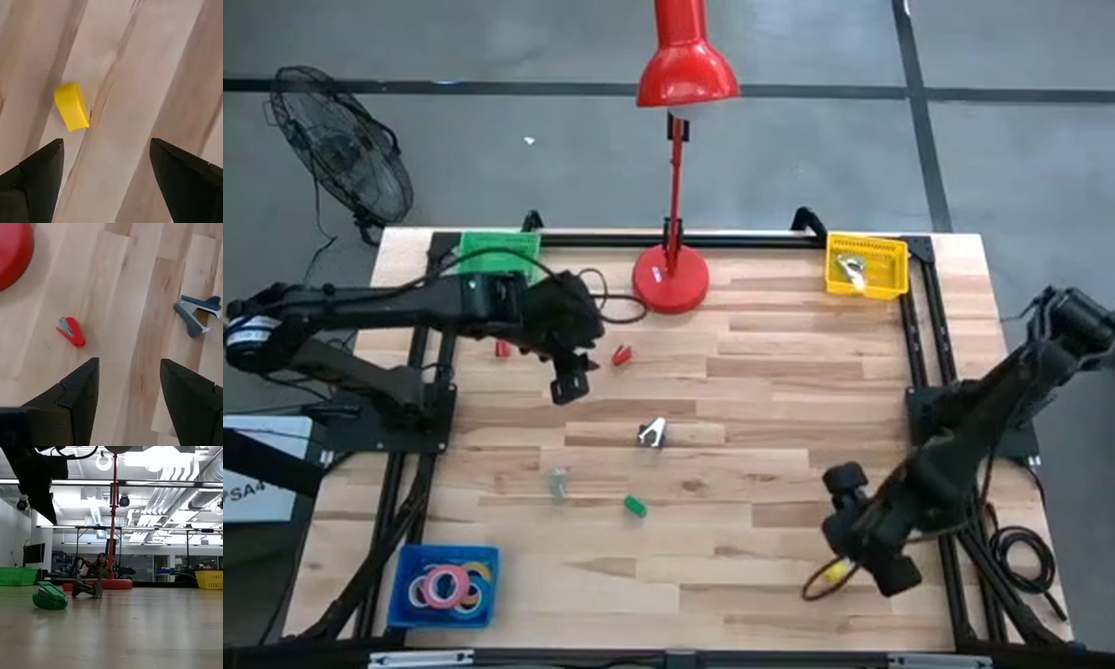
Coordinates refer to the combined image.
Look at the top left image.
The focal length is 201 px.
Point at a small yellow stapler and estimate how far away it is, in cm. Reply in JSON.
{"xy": [71, 107], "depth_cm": 16.1}
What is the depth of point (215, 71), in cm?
15.8
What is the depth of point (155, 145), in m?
0.099
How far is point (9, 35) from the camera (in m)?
0.182
